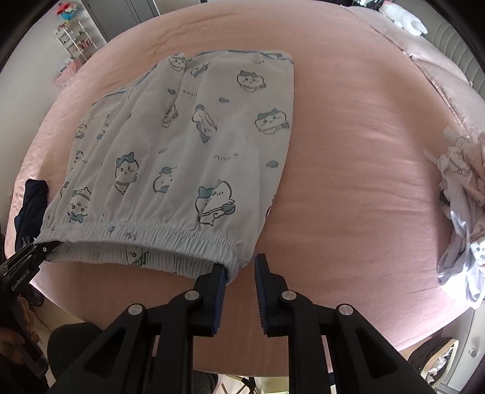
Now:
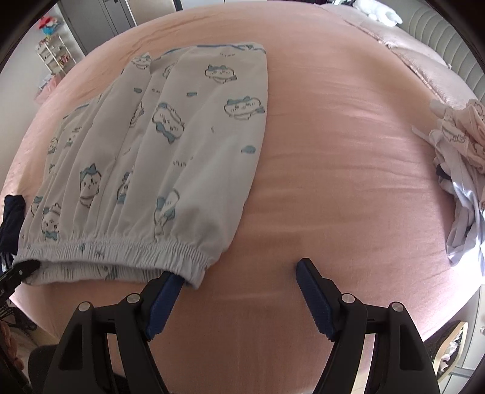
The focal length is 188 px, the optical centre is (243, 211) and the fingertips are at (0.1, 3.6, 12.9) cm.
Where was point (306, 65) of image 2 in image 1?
[331, 79]
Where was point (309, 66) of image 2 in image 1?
[334, 80]
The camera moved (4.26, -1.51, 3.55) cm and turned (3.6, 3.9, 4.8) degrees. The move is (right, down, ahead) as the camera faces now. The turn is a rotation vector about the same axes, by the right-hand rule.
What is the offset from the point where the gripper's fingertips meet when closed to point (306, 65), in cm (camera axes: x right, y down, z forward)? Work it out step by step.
Same point in image 1: (331, 79)
Lens distortion: too large to triangulate
Depth ≈ 19.1 cm
Right of the camera ≈ 8.7 cm
Down from the camera ≈ -20.2 cm
Offset = (right, down, depth) − fingertips = (8.7, -20.2, 19.1) − (0.1, 3.6, 12.9) = (8.6, -23.8, 6.2) cm
Between the fingers? no
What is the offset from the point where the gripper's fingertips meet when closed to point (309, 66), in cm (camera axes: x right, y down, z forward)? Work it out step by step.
Same point in image 1: (334, 80)
Lens distortion: too large to triangulate
Depth ≈ 19.0 cm
Right of the camera ≈ 9.1 cm
Down from the camera ≈ -20.1 cm
Offset = (right, down, depth) − fingertips = (9.1, -20.1, 19.0) − (0.1, 3.6, 12.9) = (9.0, -23.7, 6.1) cm
Between the fingers? no
